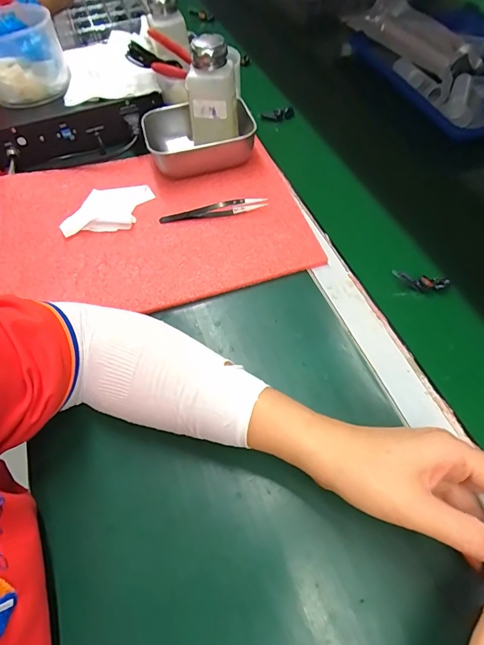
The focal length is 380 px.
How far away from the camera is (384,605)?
24.9 cm

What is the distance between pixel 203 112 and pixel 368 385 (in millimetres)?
360

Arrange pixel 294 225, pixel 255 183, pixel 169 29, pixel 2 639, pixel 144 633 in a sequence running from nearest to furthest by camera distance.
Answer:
pixel 2 639, pixel 144 633, pixel 294 225, pixel 255 183, pixel 169 29

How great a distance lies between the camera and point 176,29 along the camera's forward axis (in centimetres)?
55.3

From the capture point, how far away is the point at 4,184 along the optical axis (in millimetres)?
478

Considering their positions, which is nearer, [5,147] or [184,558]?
[184,558]

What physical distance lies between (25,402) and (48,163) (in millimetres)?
373

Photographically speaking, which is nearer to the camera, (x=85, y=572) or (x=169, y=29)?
(x=85, y=572)

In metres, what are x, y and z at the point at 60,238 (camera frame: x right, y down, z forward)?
(-0.207, -0.096, 0.440)

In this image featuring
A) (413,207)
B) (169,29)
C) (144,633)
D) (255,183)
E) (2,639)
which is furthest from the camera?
(413,207)

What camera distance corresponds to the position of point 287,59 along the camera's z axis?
82.8cm

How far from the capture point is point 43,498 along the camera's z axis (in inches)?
11.79

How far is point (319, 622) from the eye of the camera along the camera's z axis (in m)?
0.249

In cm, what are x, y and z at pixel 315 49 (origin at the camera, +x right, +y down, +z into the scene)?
(15.2, -56.4, 79.4)

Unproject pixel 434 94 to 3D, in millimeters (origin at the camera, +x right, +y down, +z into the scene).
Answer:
(277, -328, 554)

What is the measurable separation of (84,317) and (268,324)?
16.6cm

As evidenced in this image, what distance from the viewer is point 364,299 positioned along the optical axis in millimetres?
385

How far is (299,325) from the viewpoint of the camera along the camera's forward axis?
37.0 cm

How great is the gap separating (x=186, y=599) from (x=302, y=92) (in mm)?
905

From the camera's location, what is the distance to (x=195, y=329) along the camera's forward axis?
0.372 meters

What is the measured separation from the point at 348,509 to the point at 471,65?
25.84 inches

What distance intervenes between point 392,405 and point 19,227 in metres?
0.446

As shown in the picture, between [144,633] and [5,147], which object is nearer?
[144,633]
